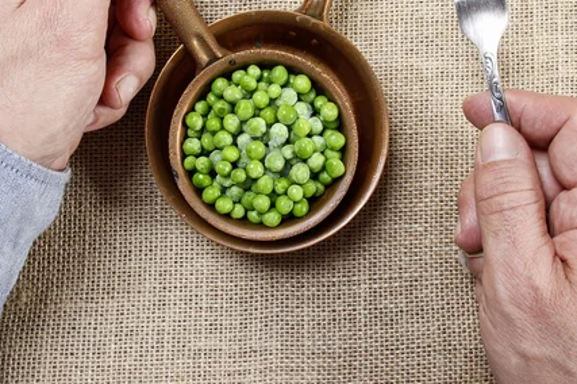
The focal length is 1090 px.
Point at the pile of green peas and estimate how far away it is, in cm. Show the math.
Position in the image: (264, 145)
Edge pixels: (187, 169), (339, 121)
Span in the image = √((339 − 187)² + (169 − 121)²) = 159 px
Real span ≈ 7.7 cm
Distance = focal length × real span / span in the image = 1090 × 7.7 / 159 = 52.8 cm
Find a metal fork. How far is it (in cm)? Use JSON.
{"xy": [476, 0], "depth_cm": 52.9}
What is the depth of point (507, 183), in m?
0.471
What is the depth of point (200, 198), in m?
0.528
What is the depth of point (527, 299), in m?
0.471
